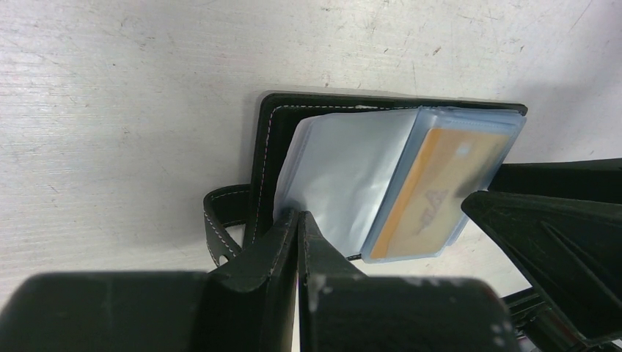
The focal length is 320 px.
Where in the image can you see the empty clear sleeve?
(345,165)

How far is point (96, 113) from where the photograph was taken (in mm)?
97

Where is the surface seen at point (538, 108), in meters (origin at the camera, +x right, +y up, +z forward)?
(0.138, 0.043, 0.190)

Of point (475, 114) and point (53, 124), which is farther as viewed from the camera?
point (475, 114)

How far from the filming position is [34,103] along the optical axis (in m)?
0.089

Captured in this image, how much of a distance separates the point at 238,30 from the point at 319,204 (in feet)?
0.272

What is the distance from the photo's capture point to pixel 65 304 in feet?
0.101

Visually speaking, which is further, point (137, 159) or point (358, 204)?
point (358, 204)

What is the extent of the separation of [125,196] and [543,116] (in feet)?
0.764

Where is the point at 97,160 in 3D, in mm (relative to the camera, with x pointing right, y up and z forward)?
(-71, 6, 105)

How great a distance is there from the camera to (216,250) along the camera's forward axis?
0.417ft

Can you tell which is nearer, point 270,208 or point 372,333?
point 372,333

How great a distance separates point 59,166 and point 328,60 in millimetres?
98

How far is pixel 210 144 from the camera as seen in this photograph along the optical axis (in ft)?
0.388

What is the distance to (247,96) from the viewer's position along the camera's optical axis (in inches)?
4.46

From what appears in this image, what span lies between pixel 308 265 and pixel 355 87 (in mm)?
79

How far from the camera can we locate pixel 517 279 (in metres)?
0.372

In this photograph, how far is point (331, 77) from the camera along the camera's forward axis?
0.400 ft
